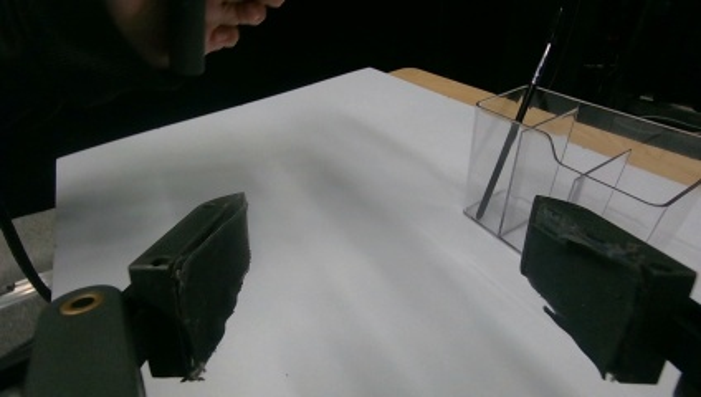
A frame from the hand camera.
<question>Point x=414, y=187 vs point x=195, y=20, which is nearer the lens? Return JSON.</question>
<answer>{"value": "point x=195, y=20"}</answer>
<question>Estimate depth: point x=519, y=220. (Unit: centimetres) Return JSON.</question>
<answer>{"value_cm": 26.2}</answer>
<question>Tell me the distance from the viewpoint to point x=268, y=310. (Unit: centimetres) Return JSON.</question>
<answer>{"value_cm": 25.2}</answer>
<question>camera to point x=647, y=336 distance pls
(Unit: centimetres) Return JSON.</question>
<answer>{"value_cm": 6.2}</answer>
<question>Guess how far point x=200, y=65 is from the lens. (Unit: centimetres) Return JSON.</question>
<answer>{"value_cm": 25.9}</answer>
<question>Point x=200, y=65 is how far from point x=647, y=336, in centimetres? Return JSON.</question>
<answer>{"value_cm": 28.1}</answer>
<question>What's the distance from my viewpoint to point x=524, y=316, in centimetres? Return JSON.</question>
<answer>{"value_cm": 23.3}</answer>
